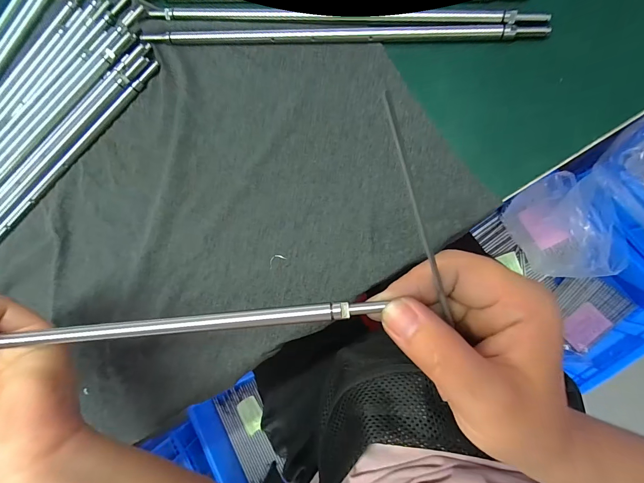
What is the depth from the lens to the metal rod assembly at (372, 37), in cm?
21.7
